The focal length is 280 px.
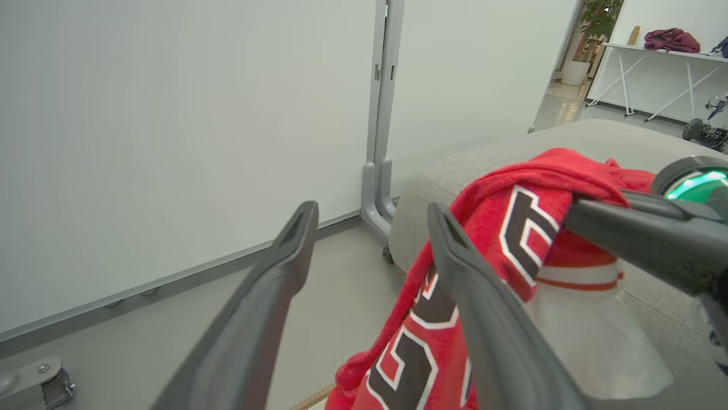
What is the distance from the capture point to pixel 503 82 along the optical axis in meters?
1.046

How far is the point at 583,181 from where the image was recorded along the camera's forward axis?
10.8 centimetres

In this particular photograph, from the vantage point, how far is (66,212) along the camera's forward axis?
1.426 ft

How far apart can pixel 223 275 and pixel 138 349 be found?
22.3 cm

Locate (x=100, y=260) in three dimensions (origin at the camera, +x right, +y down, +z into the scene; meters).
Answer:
(-0.491, 0.120, 0.497)

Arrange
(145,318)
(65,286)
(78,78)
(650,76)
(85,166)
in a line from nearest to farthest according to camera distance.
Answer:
(78,78) → (85,166) → (65,286) → (145,318) → (650,76)

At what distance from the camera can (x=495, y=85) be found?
1.021m

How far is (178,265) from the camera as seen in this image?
0.596 meters

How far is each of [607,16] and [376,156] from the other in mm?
4709

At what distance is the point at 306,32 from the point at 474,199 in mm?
560

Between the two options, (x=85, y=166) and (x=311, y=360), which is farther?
(x=311, y=360)

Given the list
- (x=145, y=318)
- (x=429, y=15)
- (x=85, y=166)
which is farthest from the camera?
(x=429, y=15)

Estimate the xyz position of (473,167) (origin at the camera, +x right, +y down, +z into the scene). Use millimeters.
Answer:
(215, -57, 552)

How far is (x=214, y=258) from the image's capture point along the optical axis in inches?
25.31

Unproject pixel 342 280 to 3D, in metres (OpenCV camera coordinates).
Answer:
(-0.057, 0.219, 0.722)

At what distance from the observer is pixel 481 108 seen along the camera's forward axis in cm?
103.8

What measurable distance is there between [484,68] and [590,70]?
4.353 meters

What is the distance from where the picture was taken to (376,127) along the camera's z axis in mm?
780

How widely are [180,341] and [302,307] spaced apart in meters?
0.250

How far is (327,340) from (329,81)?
562 millimetres

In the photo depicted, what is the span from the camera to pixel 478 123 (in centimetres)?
107.0

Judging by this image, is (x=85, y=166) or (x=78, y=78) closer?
(x=78, y=78)

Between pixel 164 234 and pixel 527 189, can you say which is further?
pixel 164 234
